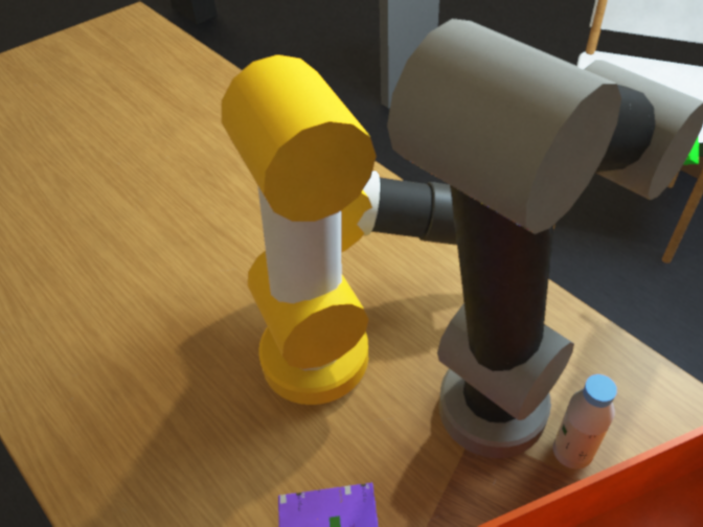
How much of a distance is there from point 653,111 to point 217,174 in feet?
2.353

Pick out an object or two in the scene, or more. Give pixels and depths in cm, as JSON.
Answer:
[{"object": "bottle", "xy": [586, 422], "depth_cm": 64.7}]

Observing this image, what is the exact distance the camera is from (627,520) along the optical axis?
0.672m

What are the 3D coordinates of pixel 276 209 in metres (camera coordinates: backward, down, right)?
(-0.554, -0.045, -0.062)

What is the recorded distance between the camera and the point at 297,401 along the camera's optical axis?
0.783 m

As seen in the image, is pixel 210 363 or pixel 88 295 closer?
pixel 210 363

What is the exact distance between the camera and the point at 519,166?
350mm

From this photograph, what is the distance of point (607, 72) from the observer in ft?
1.927

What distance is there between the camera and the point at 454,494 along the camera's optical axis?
70.6cm

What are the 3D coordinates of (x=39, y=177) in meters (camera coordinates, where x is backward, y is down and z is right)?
(-1.098, -0.141, -0.508)

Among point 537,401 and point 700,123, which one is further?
point 537,401

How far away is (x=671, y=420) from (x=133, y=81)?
109.3 cm

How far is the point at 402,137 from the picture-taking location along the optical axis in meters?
0.405

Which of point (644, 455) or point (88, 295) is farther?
point (88, 295)

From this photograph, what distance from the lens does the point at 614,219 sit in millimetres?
2189

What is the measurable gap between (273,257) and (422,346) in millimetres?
273

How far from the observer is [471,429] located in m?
0.717

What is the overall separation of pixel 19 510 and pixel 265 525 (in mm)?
1215
